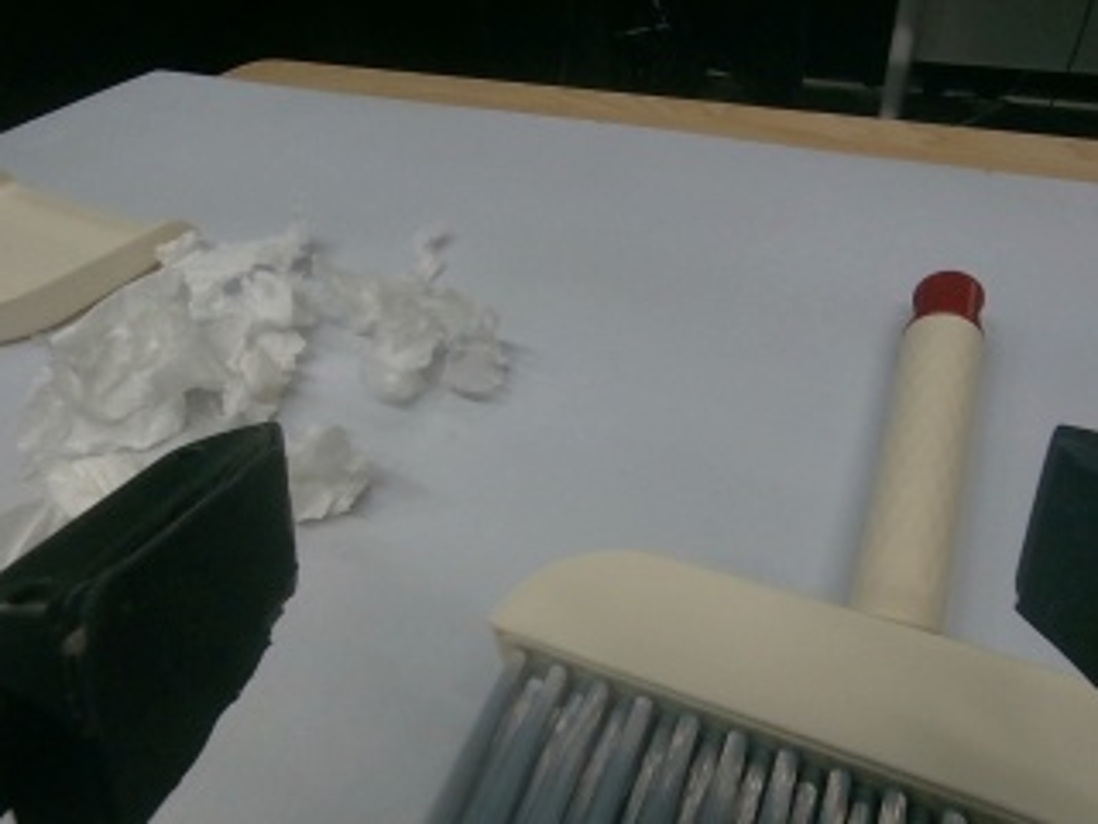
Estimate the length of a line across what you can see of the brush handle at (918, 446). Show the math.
True size ≈ 2.1 cm
Edges: (885, 439), (966, 456)
Size in pixels = sqrt((966 - 885)^2 + (456 - 439)^2) = 83 px
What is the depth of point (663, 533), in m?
0.20
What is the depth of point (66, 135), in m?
0.49
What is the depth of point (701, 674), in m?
0.15
